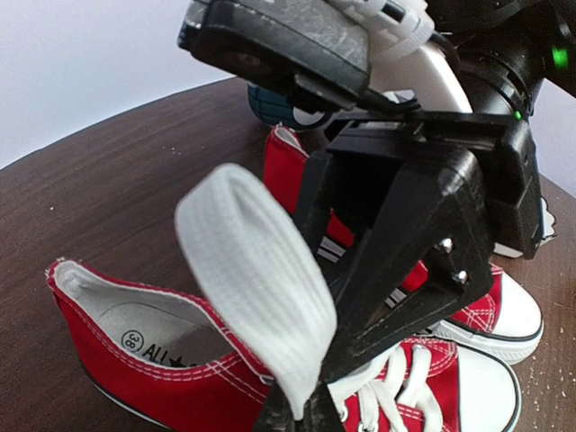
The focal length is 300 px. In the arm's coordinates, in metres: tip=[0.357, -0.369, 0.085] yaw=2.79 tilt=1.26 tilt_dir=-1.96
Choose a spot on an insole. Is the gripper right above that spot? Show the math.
Insole: at (165, 339)
Going straight down, the gripper lands at: (279, 420)
Error right in the image ≈ -0.064 m
Error up in the image ≈ 0.029 m
Image right, in the arm's axes = (cos(yaw), sin(yaw)) = (cos(2.79), sin(2.79)) = (-0.939, 0.344)
Image up, in the arm's axes = (-sin(yaw), cos(yaw)) = (-0.344, -0.939)
Move = error right × image right + error up × image up = -0.064 × (-0.939, 0.344) + 0.029 × (-0.344, -0.939) = (0.050, -0.049) m
Target = tip + move = (0.357, -0.369) + (0.050, -0.049) = (0.407, -0.418) m
Length of the move = √(0.050² + (-0.049)²) = 0.070 m
Lined up (within 0.02 m)? 0.070 ≥ 0.02, so no
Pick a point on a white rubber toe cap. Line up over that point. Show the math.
White rubber toe cap: at (489, 382)
Going straight down, the gripper lands at: (279, 420)
Error right in the image ≈ 0.105 m
Error up in the image ≈ 0.003 m
Image right, in the arm's axes = (cos(yaw), sin(yaw)) = (cos(2.79), sin(2.79)) = (-0.939, 0.344)
Image up, in the arm's axes = (-sin(yaw), cos(yaw)) = (-0.344, -0.939)
Move = error right × image right + error up × image up = 0.105 × (-0.939, 0.344) + 0.003 × (-0.344, -0.939) = (-0.100, 0.033) m
Target = tip + move = (0.357, -0.369) + (-0.100, 0.033) = (0.257, -0.336) m
Length of the move = √((-0.100)² + 0.033²) = 0.105 m
Lined up before moving (within 0.02 m)? 0.105 ≥ 0.02, so no
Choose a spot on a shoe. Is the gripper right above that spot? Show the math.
Shoe: at (500, 324)
Going straight down, the gripper lands at: (279, 420)
Error right in the image ≈ 0.133 m
Error up in the image ≈ 0.041 m
Image right, in the arm's axes = (cos(yaw), sin(yaw)) = (cos(2.79), sin(2.79)) = (-0.939, 0.344)
Image up, in the arm's axes = (-sin(yaw), cos(yaw)) = (-0.344, -0.939)
Move = error right × image right + error up × image up = 0.133 × (-0.939, 0.344) + 0.041 × (-0.344, -0.939) = (-0.139, 0.007) m
Target = tip + move = (0.357, -0.369) + (-0.139, 0.007) = (0.218, -0.362) m
Length of the move = √((-0.139)² + 0.007²) = 0.139 m
Lined up (within 0.02 m)? 0.139 ≥ 0.02, so no
